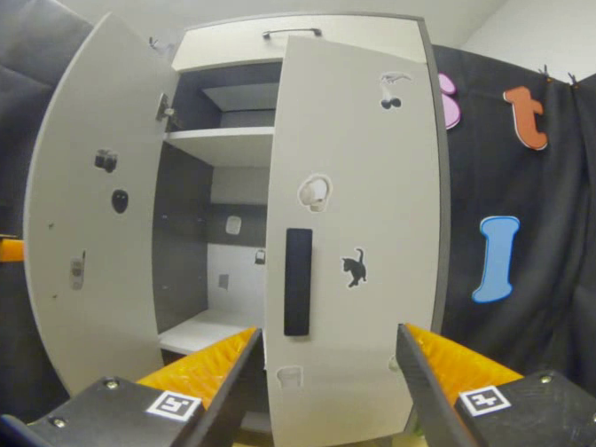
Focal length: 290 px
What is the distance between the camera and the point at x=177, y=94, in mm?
475mm, roughly.
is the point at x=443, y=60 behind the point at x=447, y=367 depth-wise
yes
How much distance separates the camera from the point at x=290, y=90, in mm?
Approximately 342mm.
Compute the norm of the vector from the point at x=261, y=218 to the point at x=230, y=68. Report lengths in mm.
They're about 430mm apart.
